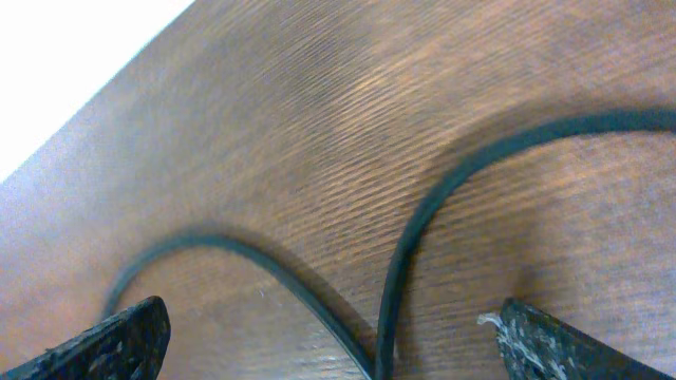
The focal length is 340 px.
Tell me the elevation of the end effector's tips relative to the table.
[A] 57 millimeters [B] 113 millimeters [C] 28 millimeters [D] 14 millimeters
C
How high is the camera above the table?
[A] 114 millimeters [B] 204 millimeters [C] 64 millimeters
A
